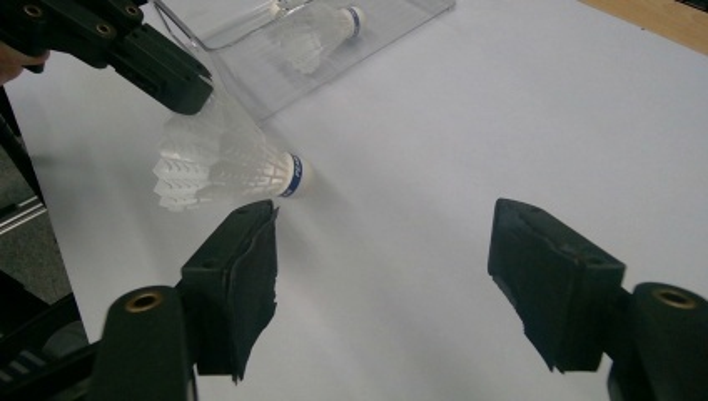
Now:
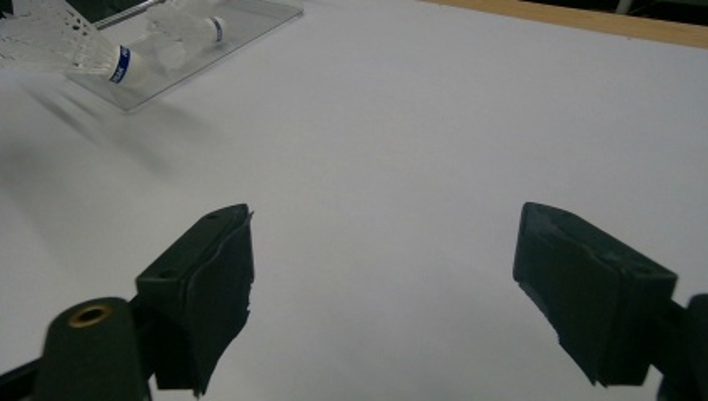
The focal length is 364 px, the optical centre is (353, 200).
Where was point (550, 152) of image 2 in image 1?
out of view
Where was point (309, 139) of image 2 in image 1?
[466, 235]
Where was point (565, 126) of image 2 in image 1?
out of view
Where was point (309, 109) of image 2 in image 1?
[465, 182]
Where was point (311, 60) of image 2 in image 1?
[466, 96]
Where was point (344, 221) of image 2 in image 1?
[511, 386]
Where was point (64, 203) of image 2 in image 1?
[186, 253]
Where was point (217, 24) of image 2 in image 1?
[356, 17]
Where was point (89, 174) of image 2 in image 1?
[210, 217]
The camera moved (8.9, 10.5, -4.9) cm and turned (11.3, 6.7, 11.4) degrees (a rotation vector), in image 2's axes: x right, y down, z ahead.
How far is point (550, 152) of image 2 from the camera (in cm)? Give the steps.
In image 1: out of view, so can't triangulate
Depth by eye ≈ 24.9 cm
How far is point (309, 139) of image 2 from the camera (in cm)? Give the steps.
In image 1: (466, 235)
Lens distortion: small
Corrected for the turn = (466, 235) rotated by (-11.3, -6.7, -11.4) degrees = (436, 288)
Shift in y = 288 - 139 = 149 px
Pixels from centre = 288 - 200 = 88 px
Depth = (focal length · move down - pixels from centre · move ahead) / shift = (364 · 10.5 - 88 · (-4.9)) / 149 = (3822 - (-431.2)) / 149 = 4253.2 / 149 = 28.5 cm
